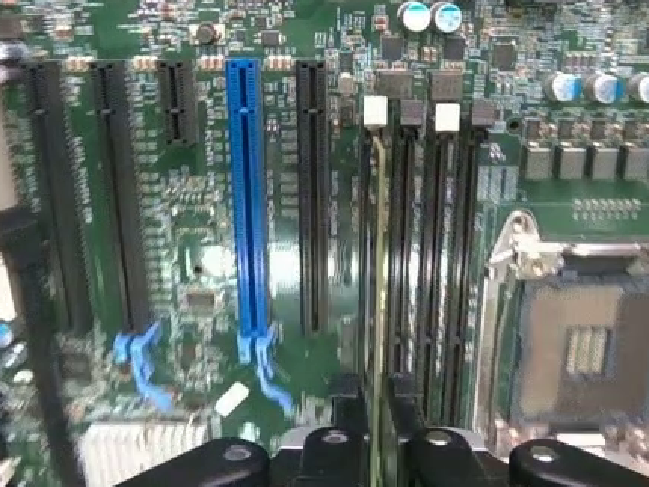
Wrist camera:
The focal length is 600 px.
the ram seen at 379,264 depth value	19.4 cm.
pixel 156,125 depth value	18.6 cm.
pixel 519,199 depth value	19.1 cm.
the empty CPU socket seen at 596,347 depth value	20.8 cm.
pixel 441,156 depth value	18.3 cm.
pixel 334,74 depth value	17.9 cm.
